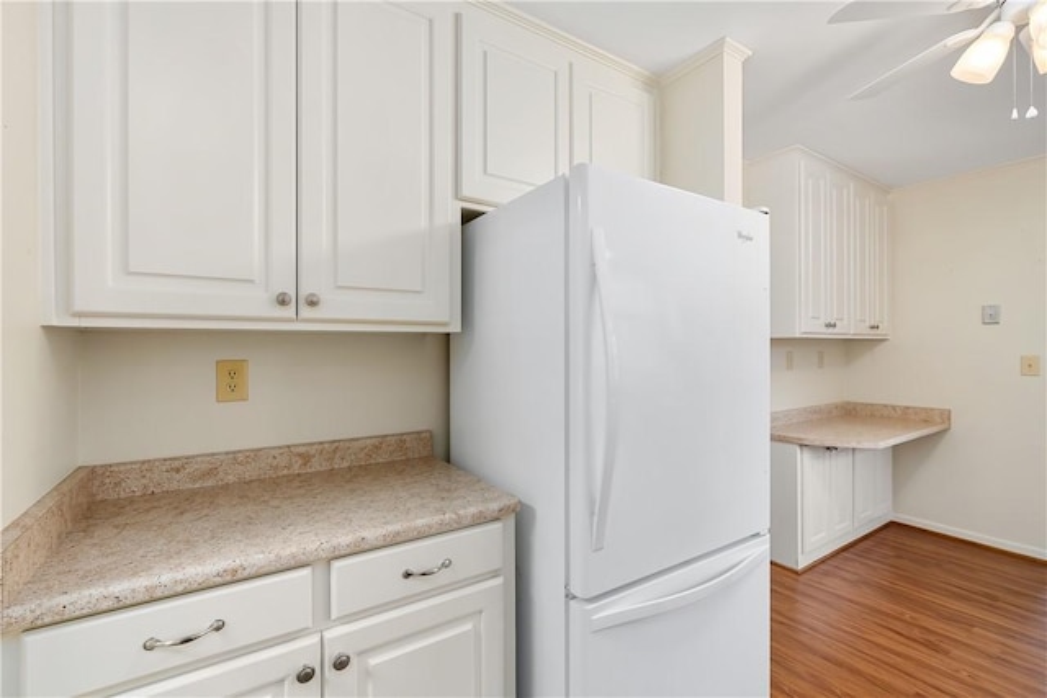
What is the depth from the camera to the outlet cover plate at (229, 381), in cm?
142.1
